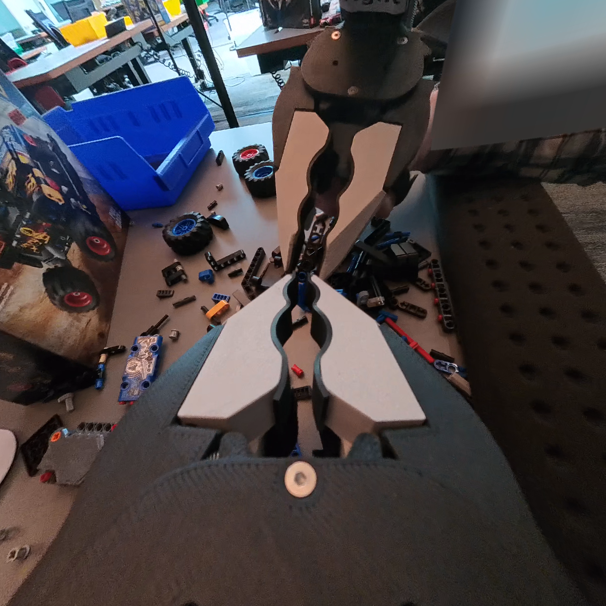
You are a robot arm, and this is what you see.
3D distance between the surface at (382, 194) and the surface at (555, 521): 18 cm
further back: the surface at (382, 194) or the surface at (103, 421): The surface at (103, 421)
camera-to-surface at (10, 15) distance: 389 cm
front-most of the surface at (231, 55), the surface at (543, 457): The surface at (543, 457)
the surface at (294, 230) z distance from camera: 15 cm
